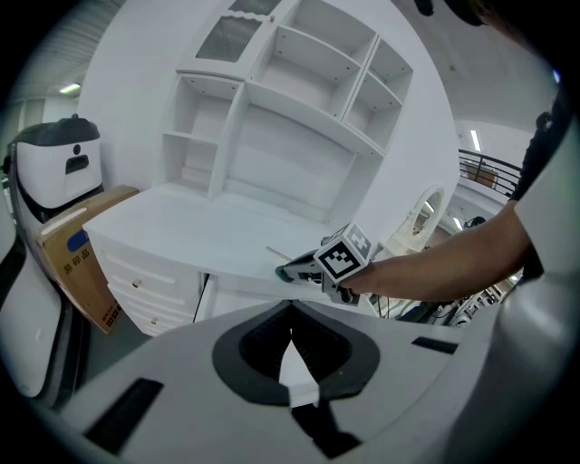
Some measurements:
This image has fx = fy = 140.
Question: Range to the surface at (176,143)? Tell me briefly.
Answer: 45.4cm or so.

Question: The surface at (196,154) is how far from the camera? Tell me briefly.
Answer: Roughly 60.9cm from the viewpoint.

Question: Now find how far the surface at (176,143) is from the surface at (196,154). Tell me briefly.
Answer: About 15.8cm, straight-line.

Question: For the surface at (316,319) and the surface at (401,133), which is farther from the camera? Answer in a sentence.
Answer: That would be the surface at (401,133).

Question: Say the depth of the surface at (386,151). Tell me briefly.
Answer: Close to 53.6cm.

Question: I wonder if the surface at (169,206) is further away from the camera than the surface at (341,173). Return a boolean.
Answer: False

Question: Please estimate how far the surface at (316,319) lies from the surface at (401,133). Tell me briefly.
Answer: 127.2cm

